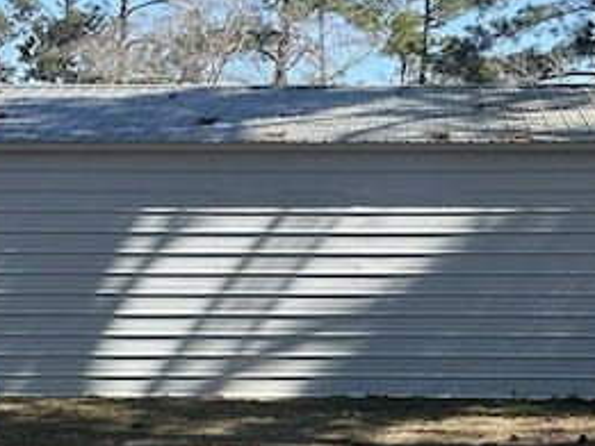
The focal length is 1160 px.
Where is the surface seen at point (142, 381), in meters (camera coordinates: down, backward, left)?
(1.51, -11.11, 1.47)

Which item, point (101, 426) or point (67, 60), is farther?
point (67, 60)

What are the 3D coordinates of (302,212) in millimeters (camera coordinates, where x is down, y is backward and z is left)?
(-96, -11017, -48)

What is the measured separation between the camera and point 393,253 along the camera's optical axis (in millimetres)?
10867

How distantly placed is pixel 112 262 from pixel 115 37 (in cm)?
2401

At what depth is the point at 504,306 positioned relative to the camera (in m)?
10.7

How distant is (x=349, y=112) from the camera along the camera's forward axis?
1214 centimetres

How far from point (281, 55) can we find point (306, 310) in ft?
70.6

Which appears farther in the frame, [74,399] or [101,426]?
[74,399]

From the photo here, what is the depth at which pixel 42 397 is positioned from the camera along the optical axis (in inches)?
438

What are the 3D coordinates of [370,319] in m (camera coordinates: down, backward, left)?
(0.91, -10.86, -0.69)

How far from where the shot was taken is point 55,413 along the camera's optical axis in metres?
10.0

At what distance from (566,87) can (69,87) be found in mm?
5854

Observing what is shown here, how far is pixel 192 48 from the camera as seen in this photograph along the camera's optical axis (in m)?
31.9

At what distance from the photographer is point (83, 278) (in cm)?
1116

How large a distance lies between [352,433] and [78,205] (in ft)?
13.2

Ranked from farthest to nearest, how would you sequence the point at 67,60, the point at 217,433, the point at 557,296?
1. the point at 67,60
2. the point at 557,296
3. the point at 217,433

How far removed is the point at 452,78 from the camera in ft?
79.6

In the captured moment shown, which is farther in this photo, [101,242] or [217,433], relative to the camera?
[101,242]

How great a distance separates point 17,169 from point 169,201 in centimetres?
152

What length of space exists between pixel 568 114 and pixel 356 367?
3.38 metres

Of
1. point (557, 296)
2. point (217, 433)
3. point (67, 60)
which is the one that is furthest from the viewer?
point (67, 60)

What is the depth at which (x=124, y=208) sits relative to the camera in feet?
36.7
